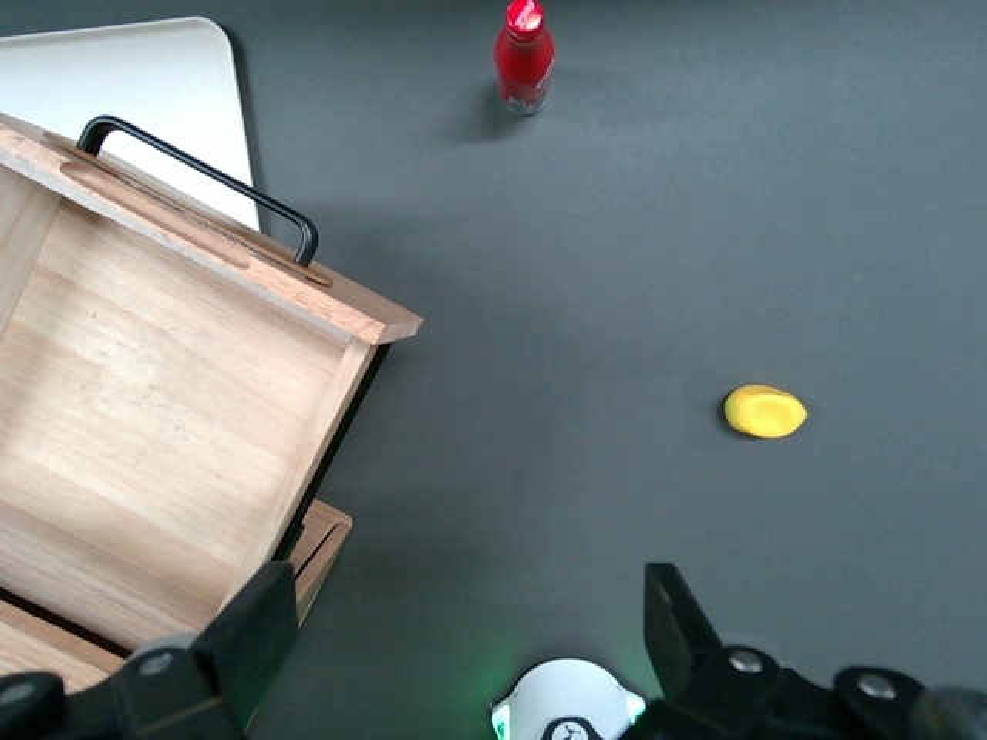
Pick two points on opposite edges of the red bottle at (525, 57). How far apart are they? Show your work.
Physical size: about 5.2 cm
Edges: (494, 57), (554, 57)
Size in pixels = 554 - 494 = 60 px
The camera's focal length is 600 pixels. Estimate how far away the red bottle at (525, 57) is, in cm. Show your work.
Depth = focal length * physical size / size in pixels = 600 * 5.2 / 60 = 52.0 cm
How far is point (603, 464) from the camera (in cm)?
68.9
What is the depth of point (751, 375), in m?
0.667
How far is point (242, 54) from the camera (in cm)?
62.6
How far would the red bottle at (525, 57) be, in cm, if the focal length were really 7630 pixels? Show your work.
Depth = focal length * physical size / size in pixels = 7630 * 5.2 / 60 = 661.3 cm
